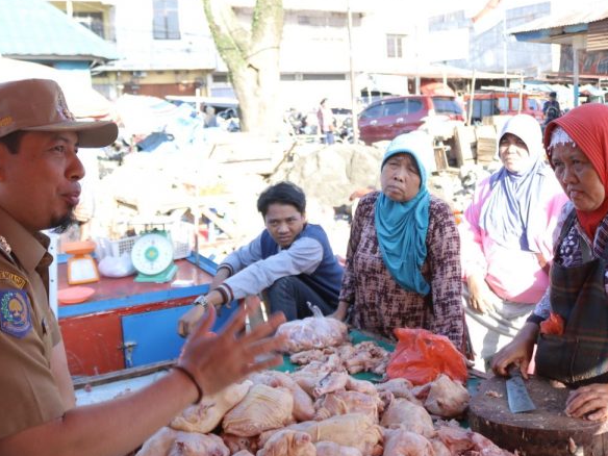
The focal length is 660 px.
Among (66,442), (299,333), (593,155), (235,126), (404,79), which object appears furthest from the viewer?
(404,79)

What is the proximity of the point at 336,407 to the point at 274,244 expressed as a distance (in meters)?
2.37

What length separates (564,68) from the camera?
34.3 meters

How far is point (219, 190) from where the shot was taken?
9620mm

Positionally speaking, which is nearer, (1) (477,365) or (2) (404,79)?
(1) (477,365)

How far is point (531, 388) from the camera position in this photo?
2459 mm

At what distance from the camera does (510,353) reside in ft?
8.65

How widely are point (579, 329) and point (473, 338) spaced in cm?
222

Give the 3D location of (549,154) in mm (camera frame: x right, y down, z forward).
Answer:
(992, -297, 2713)

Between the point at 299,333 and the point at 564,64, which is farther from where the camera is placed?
the point at 564,64

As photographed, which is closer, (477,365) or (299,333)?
(299,333)

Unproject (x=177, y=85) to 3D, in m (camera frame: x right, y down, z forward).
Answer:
(-6.21, -6.98, 32.33)

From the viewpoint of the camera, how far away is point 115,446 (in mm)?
1412

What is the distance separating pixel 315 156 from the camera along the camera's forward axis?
14.2 m

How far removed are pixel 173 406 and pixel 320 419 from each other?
786mm

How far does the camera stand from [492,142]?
1593cm

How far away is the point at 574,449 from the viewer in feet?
6.85

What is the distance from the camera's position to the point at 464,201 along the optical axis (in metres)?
12.7

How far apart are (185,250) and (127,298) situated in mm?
1215

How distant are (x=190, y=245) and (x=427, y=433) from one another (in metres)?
3.56

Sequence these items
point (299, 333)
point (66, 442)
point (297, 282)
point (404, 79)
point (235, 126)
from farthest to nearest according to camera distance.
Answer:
point (404, 79) → point (235, 126) → point (297, 282) → point (299, 333) → point (66, 442)

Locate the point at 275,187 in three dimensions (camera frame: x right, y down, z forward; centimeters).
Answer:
(-19, -26, 430)

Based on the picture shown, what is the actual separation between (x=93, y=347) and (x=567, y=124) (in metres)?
3.00
